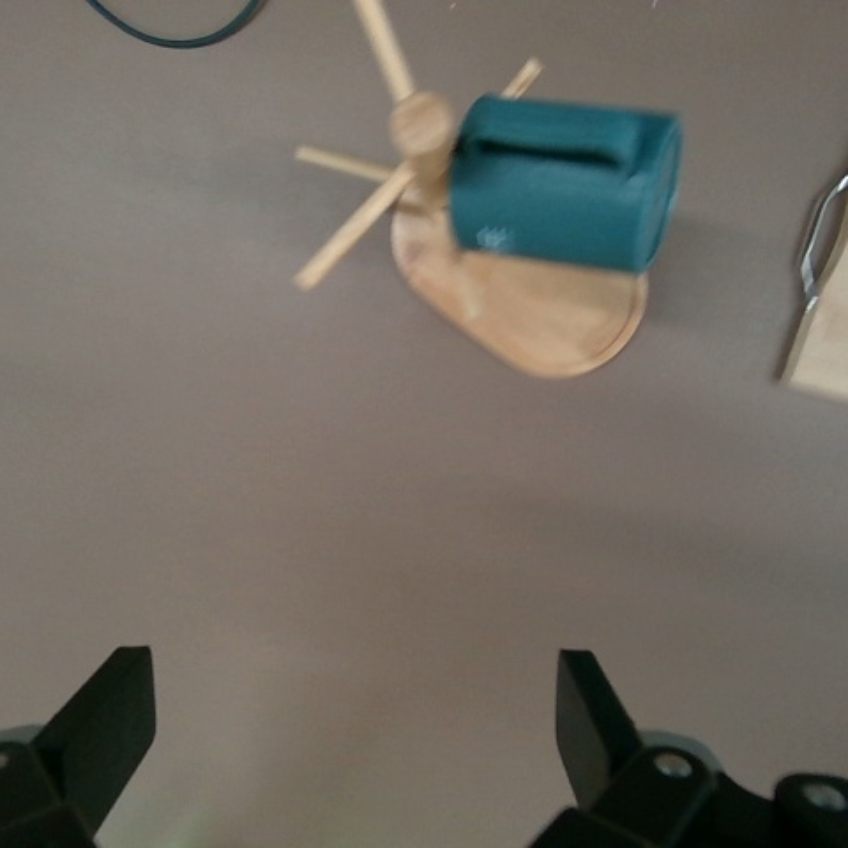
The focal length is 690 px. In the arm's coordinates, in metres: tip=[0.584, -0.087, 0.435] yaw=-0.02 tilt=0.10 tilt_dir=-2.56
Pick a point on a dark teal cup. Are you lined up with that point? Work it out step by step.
Dark teal cup: at (569, 182)
Going straight down, the gripper lands at: (428, 430)
Error right in the picture ≈ 0.078 m
Error up in the picture ≈ 0.153 m
Picture right, in the arm's axes = (cos(yaw), sin(yaw)) = (cos(-0.02), sin(-0.02)) = (1.000, -0.020)
Picture up, in the arm's axes = (-sin(yaw), cos(yaw)) = (0.020, 1.000)
Move = error right * picture right + error up * picture up = 0.078 * (1.000, -0.020) + 0.153 * (0.020, 1.000) = (0.081, 0.151) m
New position = tip + move = (0.584, -0.087) + (0.081, 0.151) = (0.665, 0.064) m
Length of the move = sqrt(0.081^2 + 0.151^2) = 0.171 m
Lined up (within 0.02 m)? 0.171 >= 0.02, so no
